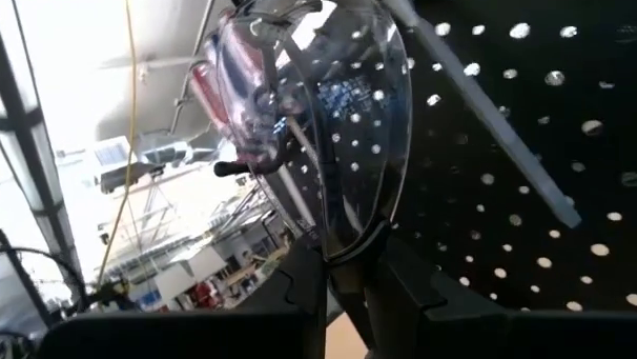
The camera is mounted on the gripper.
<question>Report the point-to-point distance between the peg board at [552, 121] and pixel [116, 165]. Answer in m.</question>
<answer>They're about 3.64 m apart.</answer>
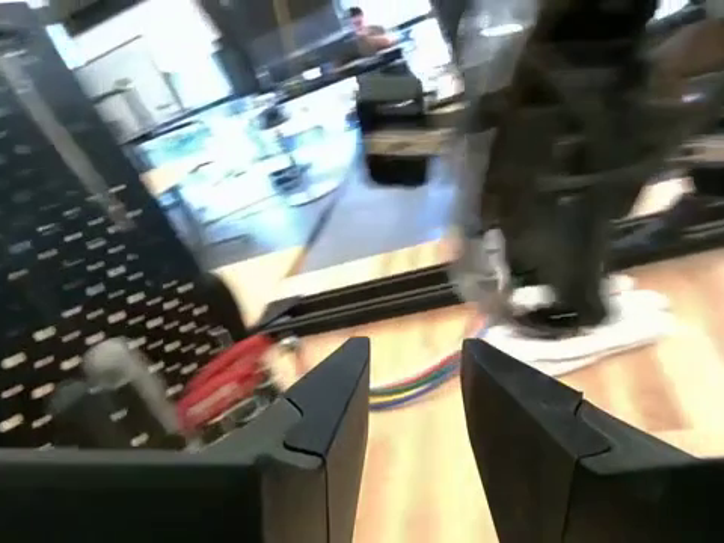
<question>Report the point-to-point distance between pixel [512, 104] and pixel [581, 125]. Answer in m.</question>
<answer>They're about 0.03 m apart.</answer>
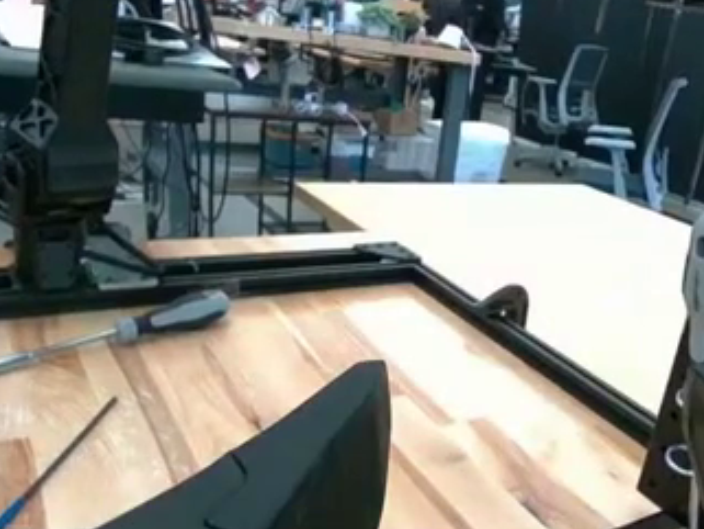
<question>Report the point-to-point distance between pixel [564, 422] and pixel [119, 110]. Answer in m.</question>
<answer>They're about 0.71 m apart.</answer>
